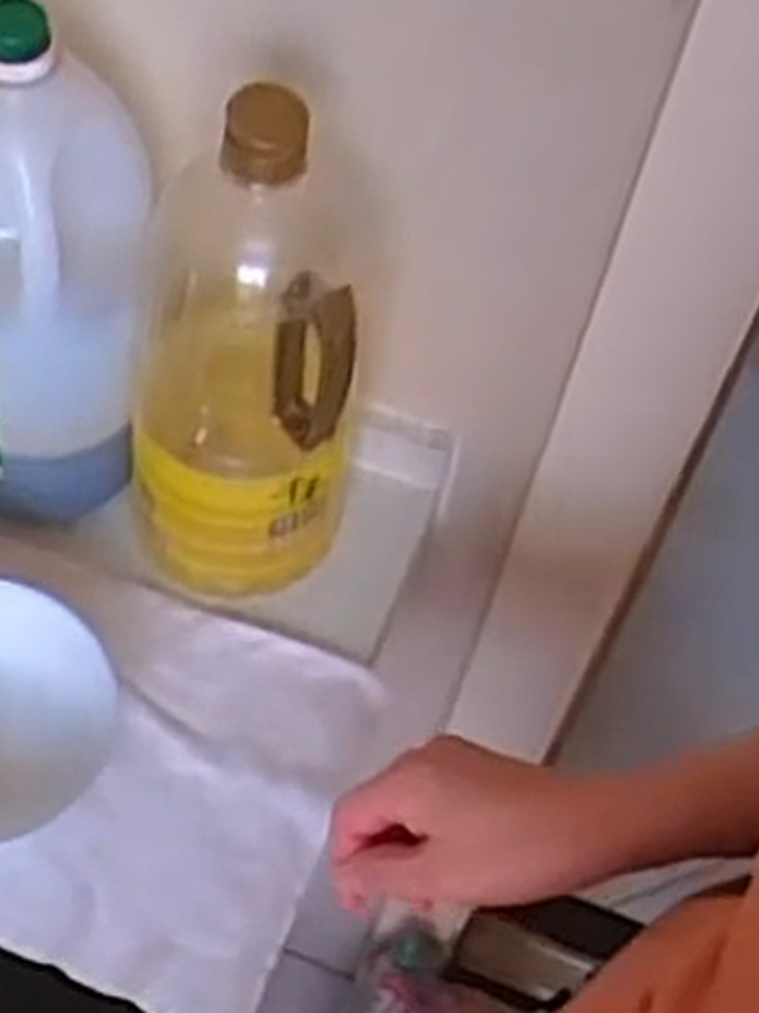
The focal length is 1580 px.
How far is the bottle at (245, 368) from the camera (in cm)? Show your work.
Edge pixels: (264, 81), (231, 596)
Real span ≈ 24.0 cm
Span in the image = √((264 − 231)² + (596 − 81)²) = 516 px
Depth = focal length × real span ÷ span in the image = 1580 × 24.0 ÷ 516 = 73.5 cm
